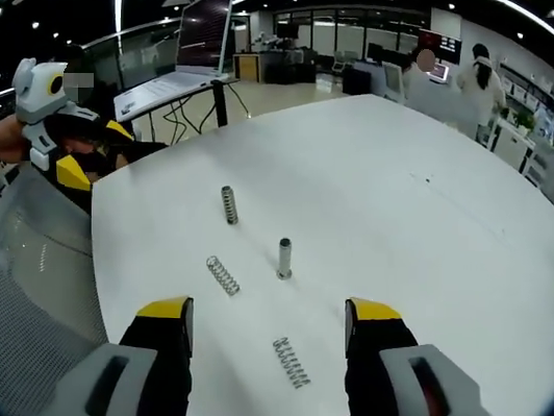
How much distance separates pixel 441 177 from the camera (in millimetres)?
398

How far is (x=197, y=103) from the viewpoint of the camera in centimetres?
334.1

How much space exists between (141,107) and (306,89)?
4.341m

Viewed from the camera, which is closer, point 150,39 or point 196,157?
point 196,157

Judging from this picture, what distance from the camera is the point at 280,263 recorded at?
226 millimetres

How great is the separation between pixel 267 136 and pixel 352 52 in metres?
5.579

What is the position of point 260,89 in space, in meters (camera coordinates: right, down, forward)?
(-0.297, -2.387, 3.977)

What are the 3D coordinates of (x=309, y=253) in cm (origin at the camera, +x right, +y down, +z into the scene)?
(4.1, 5.6, 26.7)

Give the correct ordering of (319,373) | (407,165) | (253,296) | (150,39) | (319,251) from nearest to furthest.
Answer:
(319,373), (253,296), (319,251), (407,165), (150,39)

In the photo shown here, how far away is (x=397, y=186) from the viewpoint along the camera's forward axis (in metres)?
0.370

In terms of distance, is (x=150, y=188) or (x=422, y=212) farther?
(x=150, y=188)

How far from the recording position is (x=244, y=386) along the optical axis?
15.2cm

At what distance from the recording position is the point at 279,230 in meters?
0.295

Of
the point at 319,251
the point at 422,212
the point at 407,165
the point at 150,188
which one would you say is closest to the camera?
the point at 319,251

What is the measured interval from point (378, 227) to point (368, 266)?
0.072 m

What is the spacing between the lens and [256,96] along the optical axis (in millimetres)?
3522

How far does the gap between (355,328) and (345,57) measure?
5847mm

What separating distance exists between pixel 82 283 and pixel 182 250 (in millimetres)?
196

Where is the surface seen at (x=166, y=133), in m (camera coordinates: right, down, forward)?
(-1.295, -0.874, 2.260)

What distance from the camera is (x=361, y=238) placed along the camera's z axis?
28.2 centimetres

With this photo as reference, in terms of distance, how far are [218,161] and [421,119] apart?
2.666 feet

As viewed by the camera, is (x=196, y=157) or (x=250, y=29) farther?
(x=250, y=29)

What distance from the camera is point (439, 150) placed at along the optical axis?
505 millimetres
